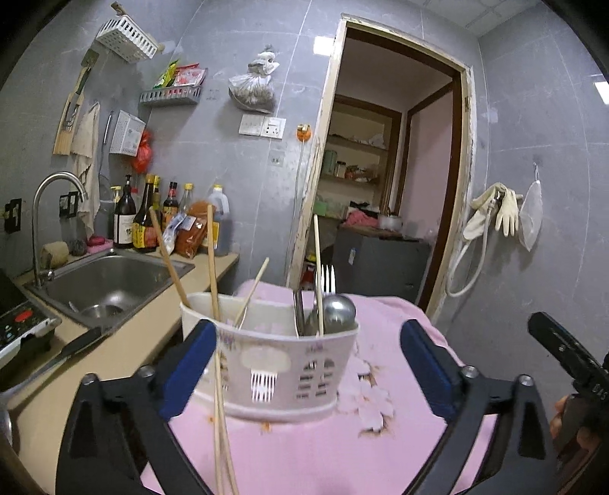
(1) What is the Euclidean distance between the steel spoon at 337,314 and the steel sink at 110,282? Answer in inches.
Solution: 28.9 in
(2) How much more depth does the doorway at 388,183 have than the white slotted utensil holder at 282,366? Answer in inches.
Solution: 71.8 in
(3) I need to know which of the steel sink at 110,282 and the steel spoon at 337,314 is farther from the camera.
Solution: the steel sink
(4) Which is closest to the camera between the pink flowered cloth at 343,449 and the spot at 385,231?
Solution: the pink flowered cloth at 343,449
